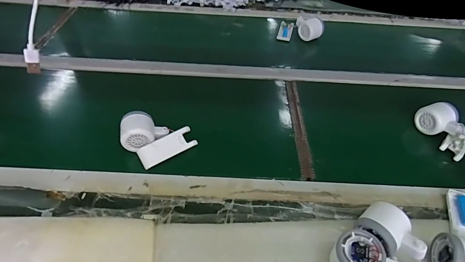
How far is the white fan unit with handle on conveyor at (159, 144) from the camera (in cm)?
53.3
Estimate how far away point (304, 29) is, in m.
0.843
